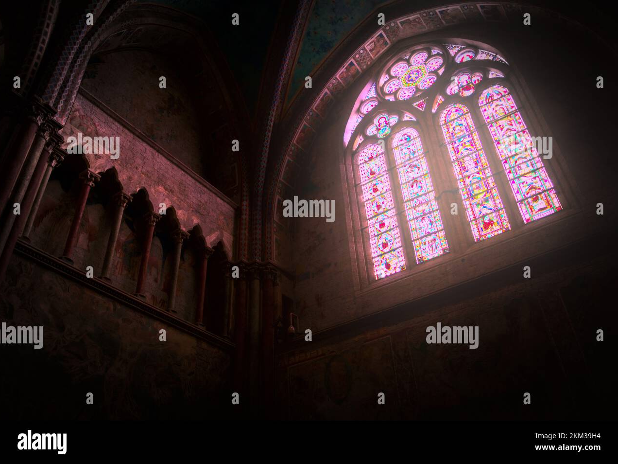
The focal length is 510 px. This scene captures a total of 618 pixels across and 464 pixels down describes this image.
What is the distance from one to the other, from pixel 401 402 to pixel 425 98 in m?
6.62

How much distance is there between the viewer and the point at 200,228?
9.98 m

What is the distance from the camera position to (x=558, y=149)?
8.62m

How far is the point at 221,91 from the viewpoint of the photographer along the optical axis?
1203 centimetres

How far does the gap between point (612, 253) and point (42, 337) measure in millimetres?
7727

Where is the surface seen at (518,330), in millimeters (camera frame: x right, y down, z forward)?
(3053, 1436, 7426)

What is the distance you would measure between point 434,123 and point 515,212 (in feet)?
9.68

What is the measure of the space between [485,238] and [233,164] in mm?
5966

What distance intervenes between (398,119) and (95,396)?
27.2ft

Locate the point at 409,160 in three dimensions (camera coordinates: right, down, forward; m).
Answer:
(2.11, -1.51, 10.70)

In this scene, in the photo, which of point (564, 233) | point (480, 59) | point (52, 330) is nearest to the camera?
point (52, 330)

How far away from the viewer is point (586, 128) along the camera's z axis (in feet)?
27.5

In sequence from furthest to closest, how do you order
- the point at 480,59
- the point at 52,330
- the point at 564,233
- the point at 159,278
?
the point at 480,59 > the point at 159,278 > the point at 564,233 > the point at 52,330

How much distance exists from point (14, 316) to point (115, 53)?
21.5 feet

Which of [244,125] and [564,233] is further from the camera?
[244,125]

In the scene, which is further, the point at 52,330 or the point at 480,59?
the point at 480,59

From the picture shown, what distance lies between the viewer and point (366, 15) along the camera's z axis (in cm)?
1189

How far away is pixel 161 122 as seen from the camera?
36.6 feet

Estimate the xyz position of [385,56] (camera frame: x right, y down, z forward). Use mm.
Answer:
(1839, -4235, 12305)

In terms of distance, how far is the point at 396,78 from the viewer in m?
12.2

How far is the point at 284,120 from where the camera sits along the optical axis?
476 inches

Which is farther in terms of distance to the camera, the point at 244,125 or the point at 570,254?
the point at 244,125

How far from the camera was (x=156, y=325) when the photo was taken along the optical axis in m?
8.12
